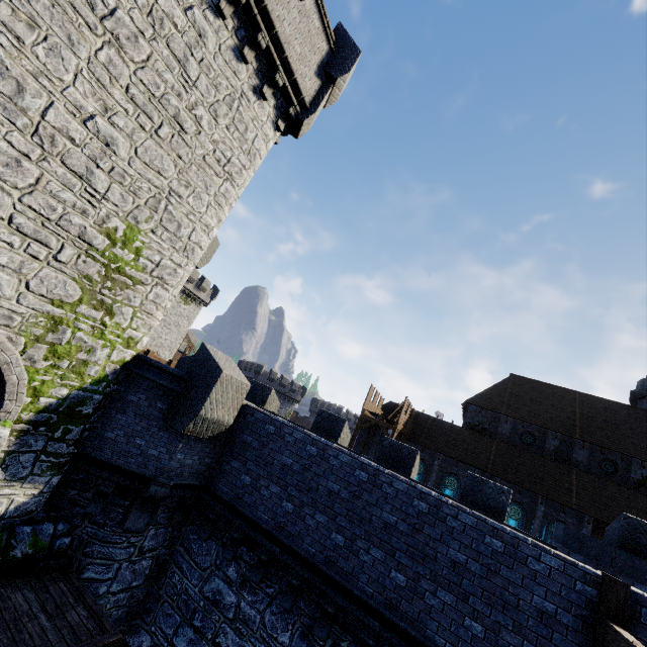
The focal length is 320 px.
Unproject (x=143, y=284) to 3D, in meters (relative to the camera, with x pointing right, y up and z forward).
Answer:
(-4.44, 0.96, 7.96)

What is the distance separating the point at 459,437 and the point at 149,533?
28.7 metres

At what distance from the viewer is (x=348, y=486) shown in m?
8.07

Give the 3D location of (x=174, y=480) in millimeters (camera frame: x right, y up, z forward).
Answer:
(-3904, -4115, 8469)

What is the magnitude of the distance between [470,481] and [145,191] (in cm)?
1270

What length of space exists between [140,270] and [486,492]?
12.1 m

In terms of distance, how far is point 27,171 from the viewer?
18.9ft

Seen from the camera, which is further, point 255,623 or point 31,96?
point 255,623

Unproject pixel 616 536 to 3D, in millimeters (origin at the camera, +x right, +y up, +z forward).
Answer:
(8291, -6028, 9164)

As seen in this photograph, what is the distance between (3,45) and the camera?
5191 millimetres

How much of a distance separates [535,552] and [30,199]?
38.0 ft

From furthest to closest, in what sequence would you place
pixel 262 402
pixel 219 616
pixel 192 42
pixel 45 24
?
pixel 262 402, pixel 219 616, pixel 192 42, pixel 45 24

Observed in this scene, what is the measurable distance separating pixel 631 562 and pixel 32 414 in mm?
14537

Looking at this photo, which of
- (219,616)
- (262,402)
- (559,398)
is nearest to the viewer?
(219,616)

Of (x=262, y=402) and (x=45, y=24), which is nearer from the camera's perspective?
(x=45, y=24)

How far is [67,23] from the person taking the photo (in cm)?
576

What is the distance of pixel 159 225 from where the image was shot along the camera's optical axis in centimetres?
796

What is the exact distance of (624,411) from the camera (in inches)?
1211

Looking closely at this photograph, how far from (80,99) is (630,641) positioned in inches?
495

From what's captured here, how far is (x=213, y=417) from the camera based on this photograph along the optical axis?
27.9 feet

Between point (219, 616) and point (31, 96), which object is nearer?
point (31, 96)

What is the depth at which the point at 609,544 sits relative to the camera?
31.0 ft

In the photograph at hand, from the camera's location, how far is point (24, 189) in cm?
579
